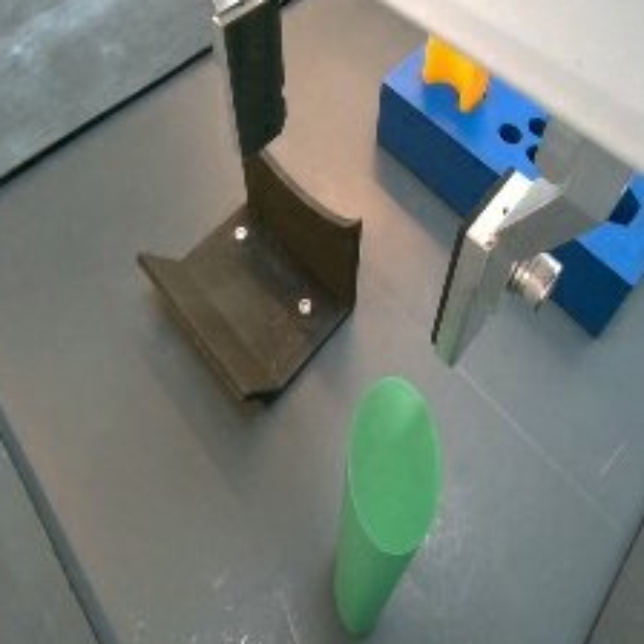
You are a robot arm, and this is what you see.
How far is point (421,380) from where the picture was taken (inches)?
12.7 inches.
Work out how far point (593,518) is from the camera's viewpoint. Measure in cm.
28.2 centimetres.
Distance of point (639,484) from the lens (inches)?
11.4 inches.
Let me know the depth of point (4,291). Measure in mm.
355 millimetres.
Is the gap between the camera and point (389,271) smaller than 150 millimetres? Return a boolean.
False
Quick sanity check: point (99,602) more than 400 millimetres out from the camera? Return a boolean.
False
